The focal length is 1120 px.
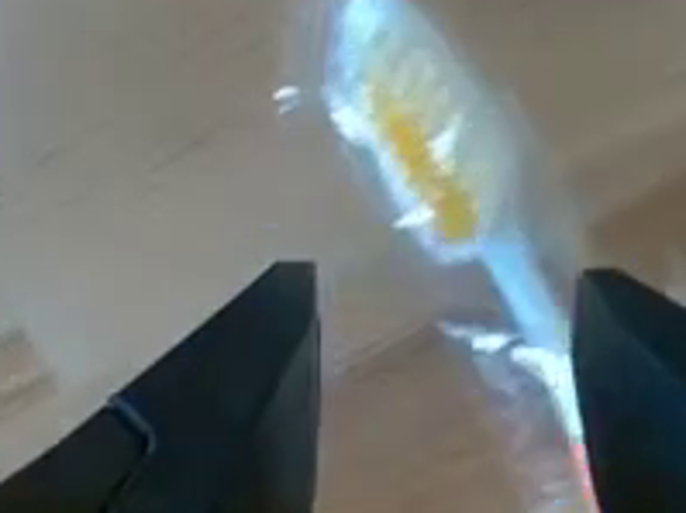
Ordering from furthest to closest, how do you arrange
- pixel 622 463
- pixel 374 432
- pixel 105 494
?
1. pixel 374 432
2. pixel 622 463
3. pixel 105 494

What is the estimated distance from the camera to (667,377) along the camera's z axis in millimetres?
82

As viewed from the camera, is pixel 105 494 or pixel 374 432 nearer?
pixel 105 494

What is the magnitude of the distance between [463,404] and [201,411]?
3.20 inches

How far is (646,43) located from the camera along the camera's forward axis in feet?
0.44

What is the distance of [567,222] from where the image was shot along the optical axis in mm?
142

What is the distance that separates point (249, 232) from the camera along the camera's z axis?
0.14 metres

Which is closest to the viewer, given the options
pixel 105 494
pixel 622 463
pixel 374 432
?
pixel 105 494

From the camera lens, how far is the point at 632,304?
0.314 ft

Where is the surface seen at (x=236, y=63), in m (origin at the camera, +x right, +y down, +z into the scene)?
(-0.013, -0.024, 0.134)

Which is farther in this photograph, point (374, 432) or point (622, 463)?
point (374, 432)

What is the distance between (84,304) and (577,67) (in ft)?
0.23

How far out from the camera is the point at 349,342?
5.87 inches

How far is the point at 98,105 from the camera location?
13.6 cm

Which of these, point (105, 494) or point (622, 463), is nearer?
point (105, 494)

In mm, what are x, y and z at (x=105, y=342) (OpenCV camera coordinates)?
(-31, 11, 150)

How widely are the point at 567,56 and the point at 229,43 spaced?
4.1cm

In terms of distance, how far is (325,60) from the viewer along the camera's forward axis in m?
0.13

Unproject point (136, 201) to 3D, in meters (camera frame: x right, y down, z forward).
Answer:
(-0.026, -0.007, 0.141)

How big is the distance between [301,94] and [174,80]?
16 mm

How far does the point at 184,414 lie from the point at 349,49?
0.07m

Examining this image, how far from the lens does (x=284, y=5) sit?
0.431ft
